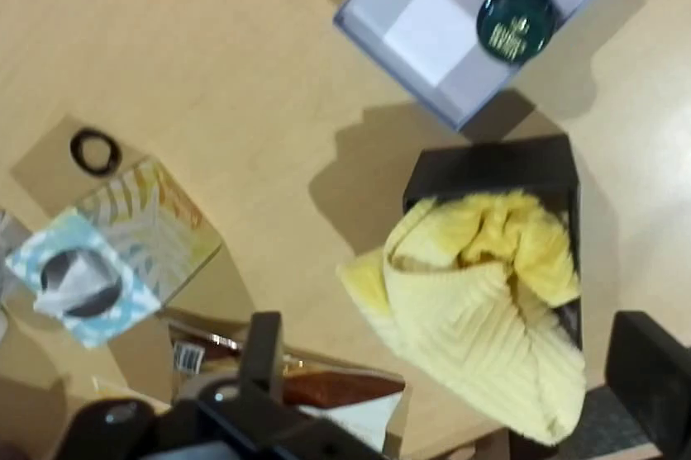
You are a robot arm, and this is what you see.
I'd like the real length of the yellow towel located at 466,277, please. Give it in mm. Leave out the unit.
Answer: 208
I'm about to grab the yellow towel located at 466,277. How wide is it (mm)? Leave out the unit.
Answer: 135
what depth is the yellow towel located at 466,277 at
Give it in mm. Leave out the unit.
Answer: 456
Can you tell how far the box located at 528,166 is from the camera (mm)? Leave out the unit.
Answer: 450
